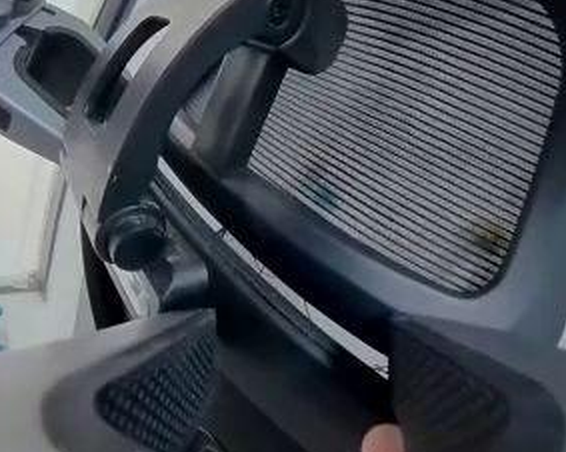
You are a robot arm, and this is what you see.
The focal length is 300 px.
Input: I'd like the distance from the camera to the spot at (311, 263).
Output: 10.9 centimetres
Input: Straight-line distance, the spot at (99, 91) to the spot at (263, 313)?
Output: 11.0 centimetres
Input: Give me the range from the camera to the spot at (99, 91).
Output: 10.7 centimetres
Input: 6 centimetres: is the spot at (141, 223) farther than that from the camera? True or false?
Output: True
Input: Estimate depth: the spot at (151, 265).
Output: 10.5 centimetres
